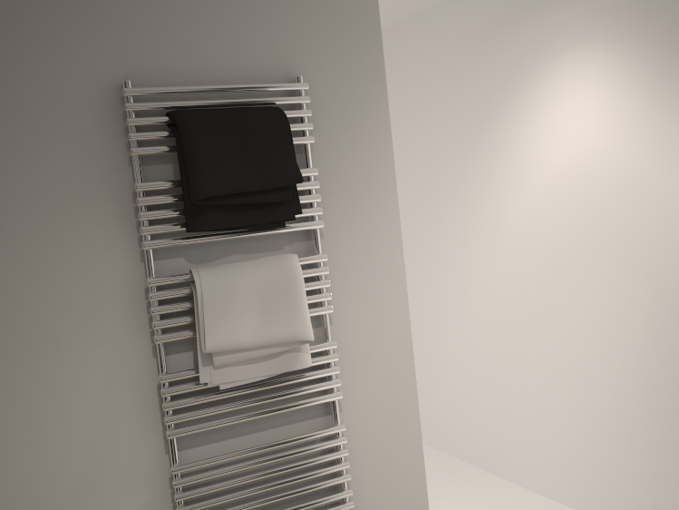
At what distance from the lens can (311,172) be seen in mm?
2105

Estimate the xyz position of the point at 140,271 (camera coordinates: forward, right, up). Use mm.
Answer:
(1967, -480, -41)

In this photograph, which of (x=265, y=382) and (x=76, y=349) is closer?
(x=76, y=349)

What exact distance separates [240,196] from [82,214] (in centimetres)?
37

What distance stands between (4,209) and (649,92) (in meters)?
2.34

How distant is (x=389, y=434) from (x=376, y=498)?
18cm

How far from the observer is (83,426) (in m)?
1.92

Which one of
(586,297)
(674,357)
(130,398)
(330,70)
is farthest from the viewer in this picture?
(586,297)

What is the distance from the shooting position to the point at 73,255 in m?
1.90

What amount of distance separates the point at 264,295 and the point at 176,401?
0.33 metres

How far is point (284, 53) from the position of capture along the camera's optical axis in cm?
211

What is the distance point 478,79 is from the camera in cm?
400

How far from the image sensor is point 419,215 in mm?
4682

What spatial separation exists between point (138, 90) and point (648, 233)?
6.91 feet

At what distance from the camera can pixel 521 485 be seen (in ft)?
13.5

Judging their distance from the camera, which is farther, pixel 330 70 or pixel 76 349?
pixel 330 70

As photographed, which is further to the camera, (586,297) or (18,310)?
(586,297)

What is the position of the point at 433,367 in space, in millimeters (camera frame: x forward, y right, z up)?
(4749, 560, -665)

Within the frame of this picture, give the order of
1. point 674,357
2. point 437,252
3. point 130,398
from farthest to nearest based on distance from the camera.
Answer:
point 437,252
point 674,357
point 130,398

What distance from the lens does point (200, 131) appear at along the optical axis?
1.90 metres

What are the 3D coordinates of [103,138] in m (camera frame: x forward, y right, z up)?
(1.92, -0.56, 0.27)

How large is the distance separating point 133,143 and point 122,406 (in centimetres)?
63

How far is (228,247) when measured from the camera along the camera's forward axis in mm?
2061
